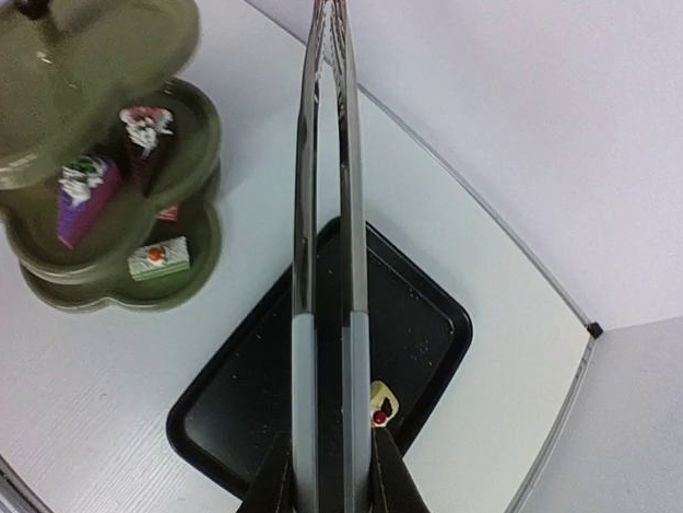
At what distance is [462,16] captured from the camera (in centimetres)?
37.7

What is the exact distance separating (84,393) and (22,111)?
0.990 feet

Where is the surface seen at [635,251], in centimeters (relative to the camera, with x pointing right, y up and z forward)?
(43.2, 0.8, 43.6)

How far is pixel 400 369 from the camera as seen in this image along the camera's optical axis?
0.447m

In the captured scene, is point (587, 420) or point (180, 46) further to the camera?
point (587, 420)

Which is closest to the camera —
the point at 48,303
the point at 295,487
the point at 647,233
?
the point at 295,487

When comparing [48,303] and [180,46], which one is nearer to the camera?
[180,46]

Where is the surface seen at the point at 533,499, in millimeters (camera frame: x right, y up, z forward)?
(306, -384, 456)

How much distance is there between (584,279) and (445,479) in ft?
1.281

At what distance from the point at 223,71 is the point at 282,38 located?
12.4 cm

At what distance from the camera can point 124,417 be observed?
331 millimetres

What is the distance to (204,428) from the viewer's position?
356 mm

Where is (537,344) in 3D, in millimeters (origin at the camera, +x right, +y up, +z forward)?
(310, -138, 530)

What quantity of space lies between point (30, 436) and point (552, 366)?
731mm

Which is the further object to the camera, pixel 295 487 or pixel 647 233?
pixel 647 233

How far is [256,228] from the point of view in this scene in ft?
1.440

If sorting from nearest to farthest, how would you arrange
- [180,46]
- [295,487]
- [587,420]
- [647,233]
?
[295,487] → [180,46] → [647,233] → [587,420]

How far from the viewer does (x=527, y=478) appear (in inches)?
18.33

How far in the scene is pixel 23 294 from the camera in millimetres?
322

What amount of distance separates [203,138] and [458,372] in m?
0.415

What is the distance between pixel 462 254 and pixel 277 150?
0.298 metres

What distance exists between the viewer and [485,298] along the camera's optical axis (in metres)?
0.519

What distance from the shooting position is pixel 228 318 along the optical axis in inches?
15.74
